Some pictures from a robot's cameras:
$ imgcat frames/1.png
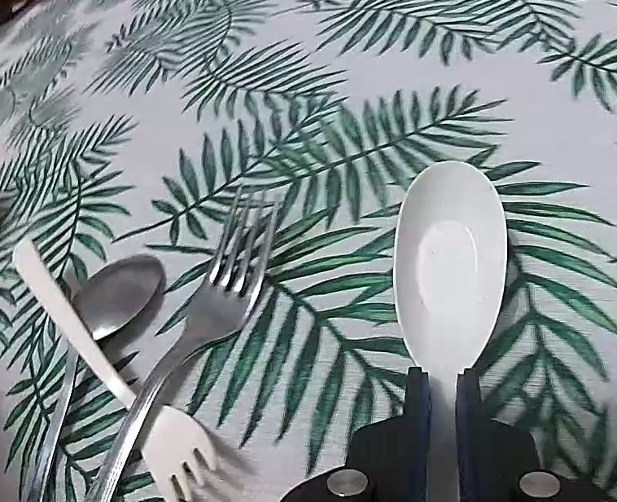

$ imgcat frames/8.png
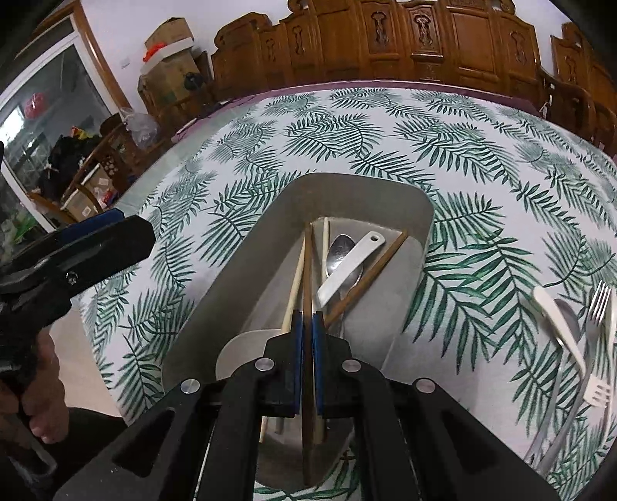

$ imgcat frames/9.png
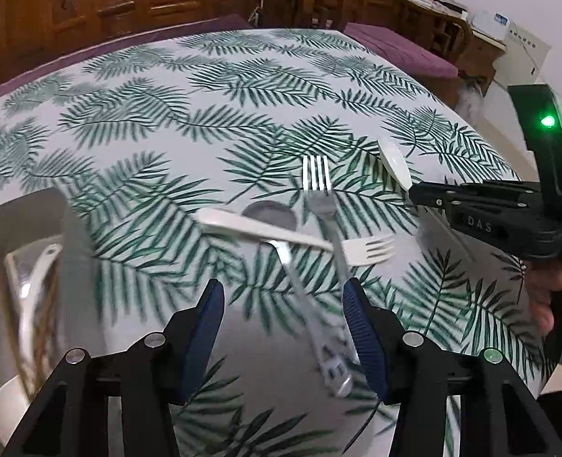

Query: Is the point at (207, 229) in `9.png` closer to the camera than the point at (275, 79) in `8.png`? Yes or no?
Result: yes
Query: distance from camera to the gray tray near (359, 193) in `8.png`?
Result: 19.3 cm
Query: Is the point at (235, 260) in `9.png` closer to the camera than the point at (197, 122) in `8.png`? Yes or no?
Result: yes
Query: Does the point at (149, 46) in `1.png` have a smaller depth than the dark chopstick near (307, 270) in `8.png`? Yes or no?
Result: no
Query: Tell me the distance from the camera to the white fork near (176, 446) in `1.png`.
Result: 15.3 cm
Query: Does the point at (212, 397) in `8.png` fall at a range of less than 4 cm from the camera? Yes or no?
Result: no
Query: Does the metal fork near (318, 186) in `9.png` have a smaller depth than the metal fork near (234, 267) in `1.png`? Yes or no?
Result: no
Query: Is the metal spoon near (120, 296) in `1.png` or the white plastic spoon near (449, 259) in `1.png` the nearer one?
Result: the white plastic spoon
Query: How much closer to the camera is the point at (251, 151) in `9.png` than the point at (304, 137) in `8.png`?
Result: 9.4 cm
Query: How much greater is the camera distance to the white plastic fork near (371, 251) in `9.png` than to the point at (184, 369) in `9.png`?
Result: 14.9 cm
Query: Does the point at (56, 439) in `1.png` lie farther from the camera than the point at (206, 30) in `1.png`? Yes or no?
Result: no
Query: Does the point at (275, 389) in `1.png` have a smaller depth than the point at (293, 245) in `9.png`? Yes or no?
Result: yes
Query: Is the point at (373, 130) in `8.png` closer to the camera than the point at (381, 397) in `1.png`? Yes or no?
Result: no
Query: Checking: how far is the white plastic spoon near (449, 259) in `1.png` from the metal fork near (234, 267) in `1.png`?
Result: 8.9 cm
